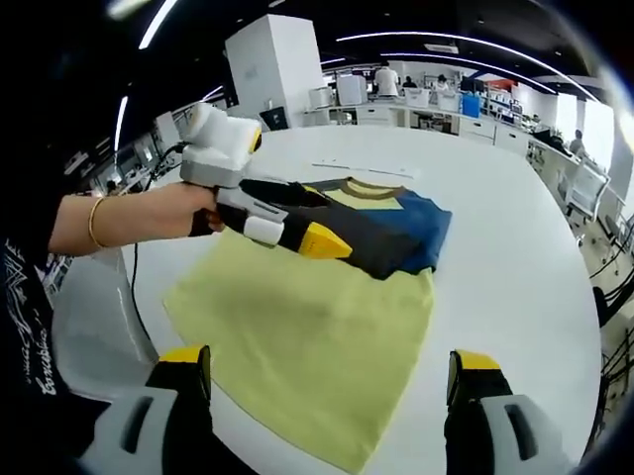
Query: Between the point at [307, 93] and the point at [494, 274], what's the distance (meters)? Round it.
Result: about 3.23m
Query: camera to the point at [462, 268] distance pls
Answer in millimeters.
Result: about 233mm
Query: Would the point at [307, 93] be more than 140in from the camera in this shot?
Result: no
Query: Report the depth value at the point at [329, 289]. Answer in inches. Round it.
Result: about 10in
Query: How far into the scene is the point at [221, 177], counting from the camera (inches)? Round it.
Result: about 6in
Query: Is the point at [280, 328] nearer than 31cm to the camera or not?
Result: yes
